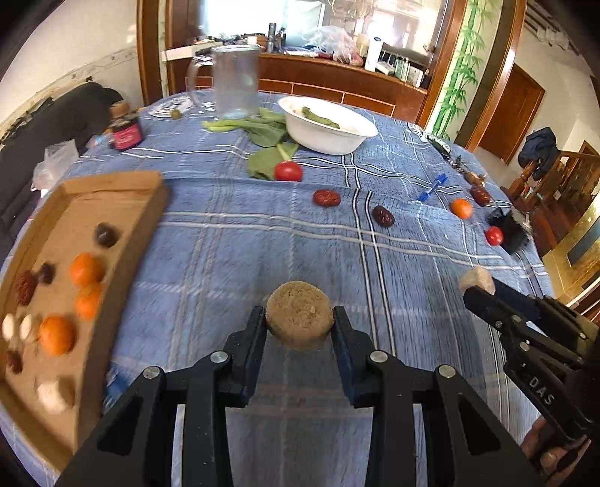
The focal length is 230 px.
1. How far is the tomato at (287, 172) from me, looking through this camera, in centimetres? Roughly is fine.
The tomato at (287, 172) has a depth from the camera of 24 centimetres.
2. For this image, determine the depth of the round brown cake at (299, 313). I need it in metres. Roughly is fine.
In camera coordinates, the round brown cake at (299, 313) has a depth of 0.10 metres.
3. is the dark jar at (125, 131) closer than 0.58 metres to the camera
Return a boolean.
True
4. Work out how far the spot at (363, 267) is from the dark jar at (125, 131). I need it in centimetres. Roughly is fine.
As the crow flies, the spot at (363, 267) to the dark jar at (125, 131) is 41 centimetres.
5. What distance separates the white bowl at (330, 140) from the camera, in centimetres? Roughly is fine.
The estimated depth of the white bowl at (330, 140) from the camera is 28 centimetres.
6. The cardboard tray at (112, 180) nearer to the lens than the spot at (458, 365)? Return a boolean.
False
